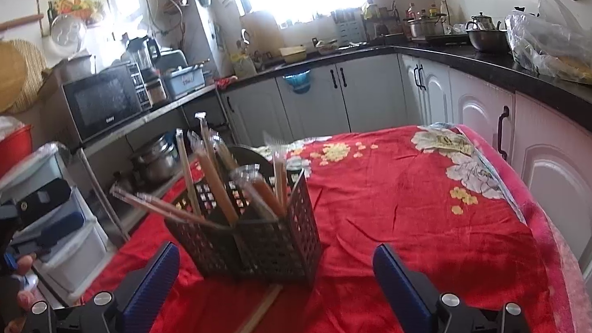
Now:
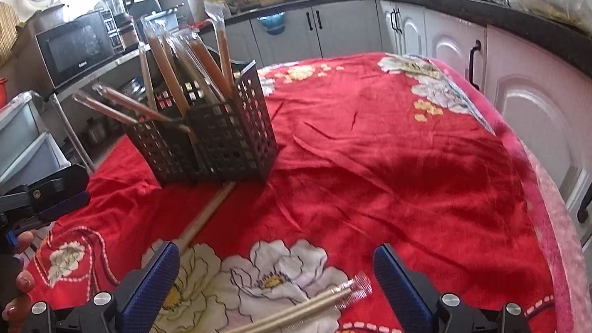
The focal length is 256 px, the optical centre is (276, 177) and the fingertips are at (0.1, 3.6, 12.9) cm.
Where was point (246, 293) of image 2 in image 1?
out of view
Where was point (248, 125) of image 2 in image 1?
[298, 239]
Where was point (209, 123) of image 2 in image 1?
[259, 235]
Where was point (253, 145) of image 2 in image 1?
[302, 256]
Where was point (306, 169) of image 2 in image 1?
[353, 277]
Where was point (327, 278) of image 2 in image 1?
out of view
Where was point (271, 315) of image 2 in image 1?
out of view
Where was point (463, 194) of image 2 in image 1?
[494, 294]
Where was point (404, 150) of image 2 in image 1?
[443, 255]
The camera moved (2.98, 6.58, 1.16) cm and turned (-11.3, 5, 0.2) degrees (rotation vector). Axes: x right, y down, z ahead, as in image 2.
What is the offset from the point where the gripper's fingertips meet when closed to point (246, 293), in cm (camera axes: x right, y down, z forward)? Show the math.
Match in image 1: out of view, so can't triangulate
Depth ~ 18.9 cm
Right of the camera ~ -2.4 cm
Down from the camera ~ 9.3 cm
From the fingertips = (right, down, depth) - fingertips = (-2.4, 9.3, 18.9) - (0.1, 3.6, 12.9) = (-2.5, 5.7, 6.0) cm
Would closing now pinch that exact spot? no
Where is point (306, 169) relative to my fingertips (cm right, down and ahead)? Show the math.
Match in image 1: (353, 277)
Lens distortion: too large to triangulate
Depth ~ 27.1 cm
Right of the camera = (x - centre x) * depth / focal length = (306 - 276) * 27.1 / 256 = 3.2 cm
Down from the camera = (y - centre y) * depth / focal length = (169 - 177) * 27.1 / 256 = -0.8 cm
From the fingertips = (right, down, depth) - fingertips = (3.2, -0.8, 27.1) - (0.1, 3.6, 12.9) = (3.1, -4.4, 14.2) cm
Would closing now pinch that exact spot? no
